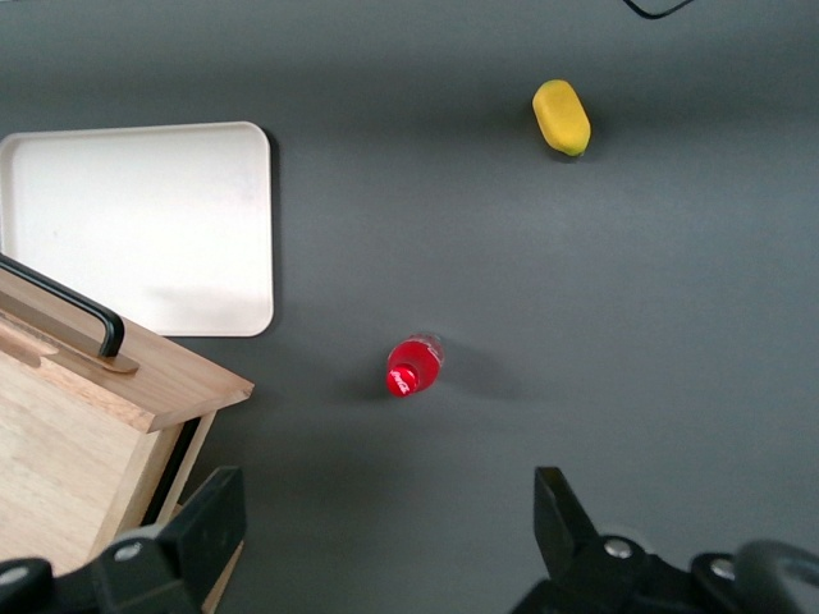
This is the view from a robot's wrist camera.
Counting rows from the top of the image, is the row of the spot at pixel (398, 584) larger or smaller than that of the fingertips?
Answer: larger
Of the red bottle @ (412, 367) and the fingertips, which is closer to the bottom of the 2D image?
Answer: the fingertips
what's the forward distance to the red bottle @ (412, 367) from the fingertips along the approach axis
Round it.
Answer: 11 inches
